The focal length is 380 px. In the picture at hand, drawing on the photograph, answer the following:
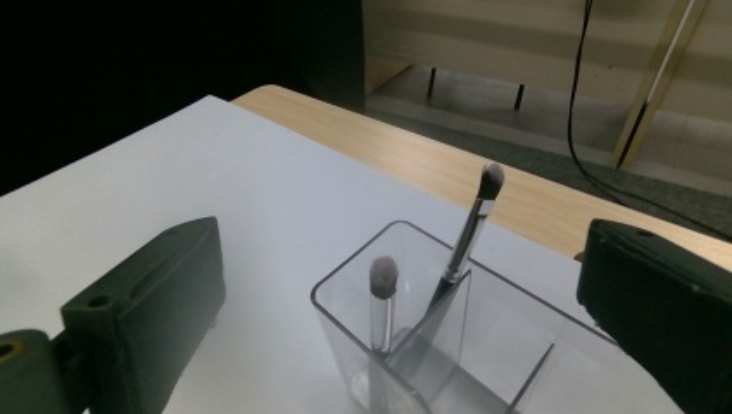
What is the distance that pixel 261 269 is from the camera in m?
0.302

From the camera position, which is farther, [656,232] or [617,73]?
[617,73]

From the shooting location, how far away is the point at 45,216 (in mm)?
384

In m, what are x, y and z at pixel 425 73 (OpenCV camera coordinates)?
(0.334, -0.735, 2.071)

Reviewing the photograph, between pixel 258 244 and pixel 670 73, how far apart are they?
1.300 metres

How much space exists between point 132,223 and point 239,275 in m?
0.144

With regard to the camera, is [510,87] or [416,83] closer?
[510,87]

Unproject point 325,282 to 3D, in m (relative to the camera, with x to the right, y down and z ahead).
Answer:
(-0.017, 0.033, 0.162)

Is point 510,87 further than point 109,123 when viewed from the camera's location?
Yes

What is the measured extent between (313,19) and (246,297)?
1039mm

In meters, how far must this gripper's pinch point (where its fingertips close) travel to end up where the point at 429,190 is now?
0.278

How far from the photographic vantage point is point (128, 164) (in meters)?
0.441

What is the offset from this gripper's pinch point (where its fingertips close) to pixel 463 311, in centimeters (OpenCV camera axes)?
(3.9, 4.4, 6.8)

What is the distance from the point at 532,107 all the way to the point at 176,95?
1464mm

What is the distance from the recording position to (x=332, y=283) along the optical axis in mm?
165

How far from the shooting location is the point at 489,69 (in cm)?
140.3

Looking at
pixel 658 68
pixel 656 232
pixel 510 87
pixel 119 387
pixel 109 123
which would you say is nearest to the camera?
pixel 119 387

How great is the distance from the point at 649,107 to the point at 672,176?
0.307m

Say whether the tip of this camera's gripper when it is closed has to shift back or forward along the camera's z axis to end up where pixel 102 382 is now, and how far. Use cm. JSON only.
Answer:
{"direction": "back", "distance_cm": 5.5}

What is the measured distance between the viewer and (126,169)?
0.433 meters

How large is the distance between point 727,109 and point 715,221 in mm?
339

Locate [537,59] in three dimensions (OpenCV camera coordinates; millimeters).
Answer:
(587, -499, 1270)

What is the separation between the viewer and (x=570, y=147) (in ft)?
4.327

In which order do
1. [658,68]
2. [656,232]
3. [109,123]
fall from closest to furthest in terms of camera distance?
[656,232] < [109,123] < [658,68]

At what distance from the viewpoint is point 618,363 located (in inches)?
5.12

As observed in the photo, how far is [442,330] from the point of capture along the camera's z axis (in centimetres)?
17.4

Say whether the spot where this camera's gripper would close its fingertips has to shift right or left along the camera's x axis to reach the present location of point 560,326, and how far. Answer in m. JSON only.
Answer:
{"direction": "right", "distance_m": 0.066}
